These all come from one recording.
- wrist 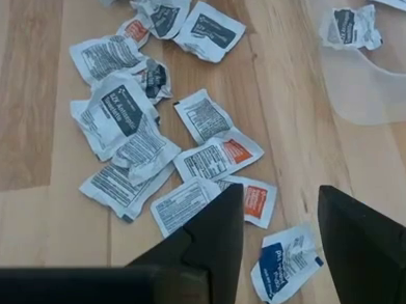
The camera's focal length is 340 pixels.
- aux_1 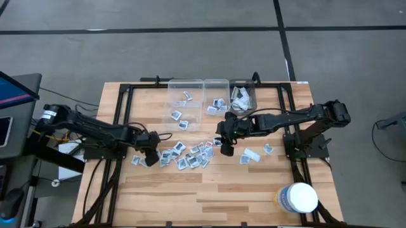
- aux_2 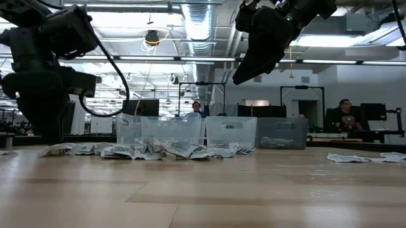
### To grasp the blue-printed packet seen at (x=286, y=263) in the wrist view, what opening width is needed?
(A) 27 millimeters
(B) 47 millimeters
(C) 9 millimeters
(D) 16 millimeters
(B)

